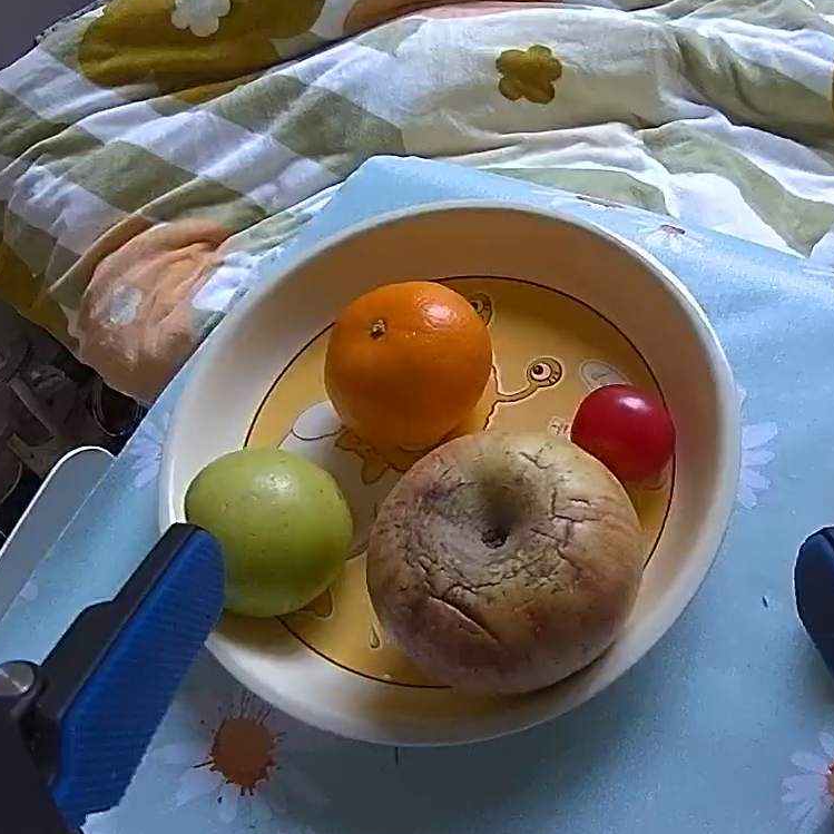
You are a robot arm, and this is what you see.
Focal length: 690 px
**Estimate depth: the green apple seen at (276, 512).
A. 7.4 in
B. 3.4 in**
A.

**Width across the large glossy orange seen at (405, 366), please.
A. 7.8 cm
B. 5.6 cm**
B.

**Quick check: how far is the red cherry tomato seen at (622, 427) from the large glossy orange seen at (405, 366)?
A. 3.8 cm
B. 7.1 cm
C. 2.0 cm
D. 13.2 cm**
B.

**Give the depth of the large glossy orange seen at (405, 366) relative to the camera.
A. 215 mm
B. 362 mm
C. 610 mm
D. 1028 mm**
A.

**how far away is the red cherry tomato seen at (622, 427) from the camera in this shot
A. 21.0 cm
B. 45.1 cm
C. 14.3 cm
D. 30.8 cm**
A.

